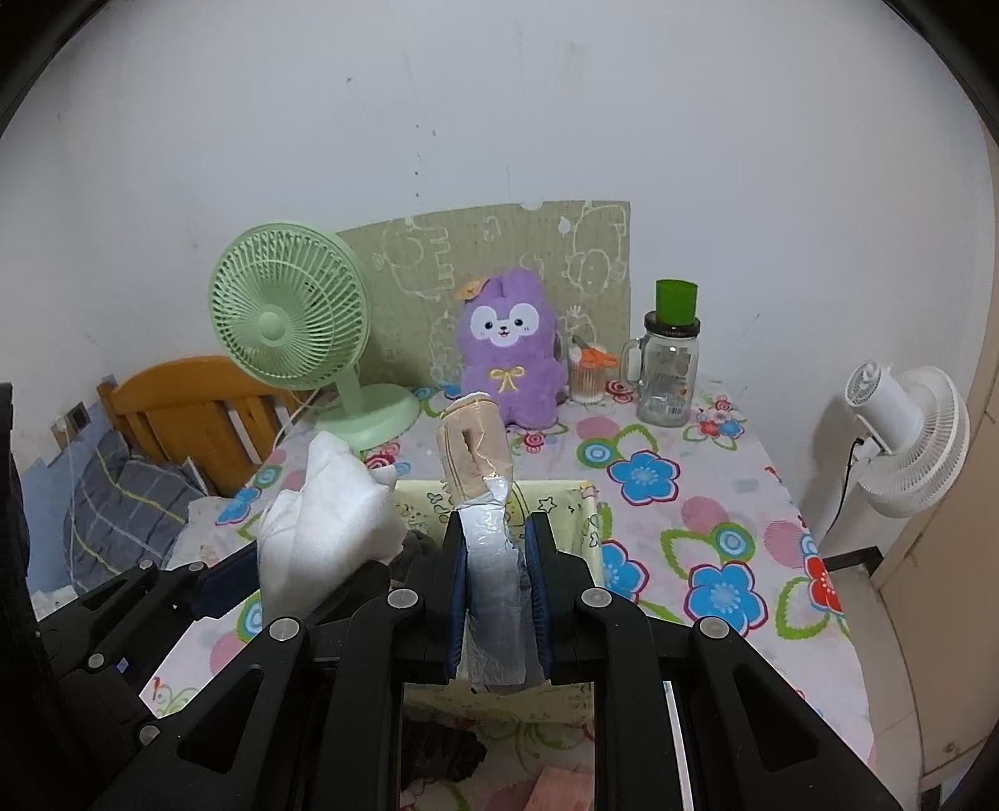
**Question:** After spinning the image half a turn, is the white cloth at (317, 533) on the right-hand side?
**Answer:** yes

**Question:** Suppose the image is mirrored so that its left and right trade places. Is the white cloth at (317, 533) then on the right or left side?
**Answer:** right

